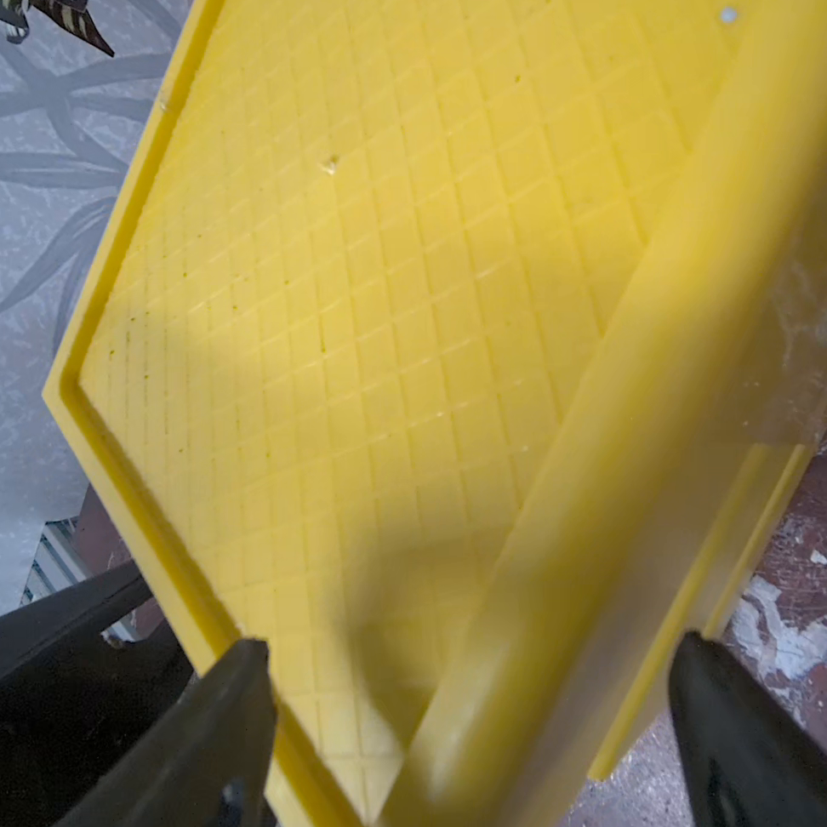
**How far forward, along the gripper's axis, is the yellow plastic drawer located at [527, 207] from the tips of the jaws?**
3.5 cm

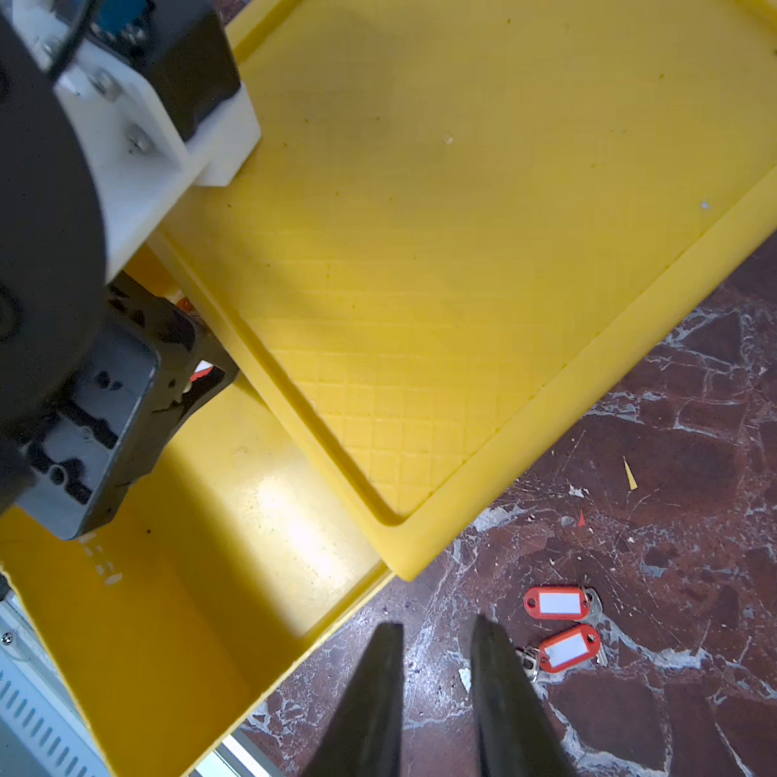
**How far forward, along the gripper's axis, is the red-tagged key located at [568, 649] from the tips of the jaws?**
15.4 cm

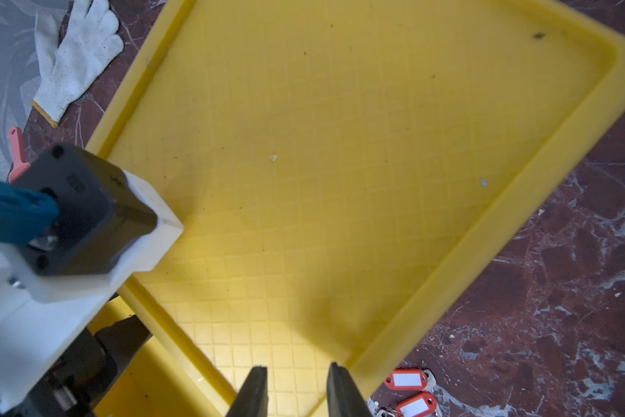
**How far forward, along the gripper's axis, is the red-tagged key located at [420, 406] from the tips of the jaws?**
12.4 cm

